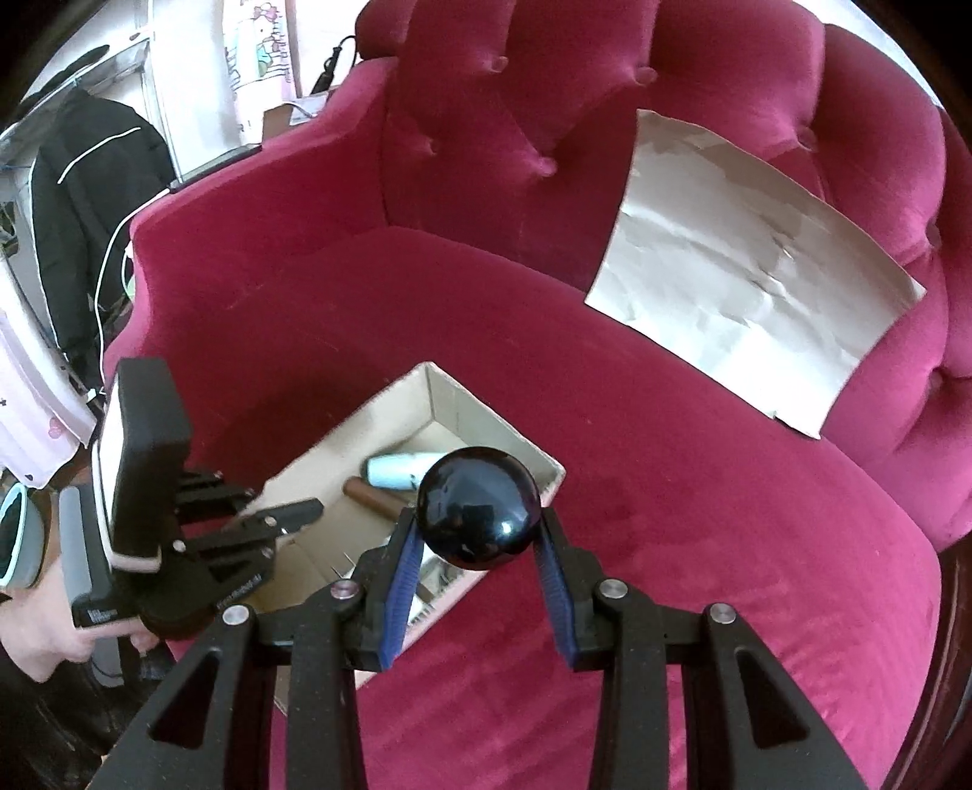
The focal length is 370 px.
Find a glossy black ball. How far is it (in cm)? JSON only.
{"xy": [477, 508], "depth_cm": 9.6}
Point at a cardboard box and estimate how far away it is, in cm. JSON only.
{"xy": [423, 412], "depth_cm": 28.7}
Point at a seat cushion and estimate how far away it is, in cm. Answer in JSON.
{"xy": [700, 500], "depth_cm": 25.9}
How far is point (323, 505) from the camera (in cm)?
25.5
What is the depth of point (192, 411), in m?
0.319
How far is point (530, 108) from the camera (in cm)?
31.4
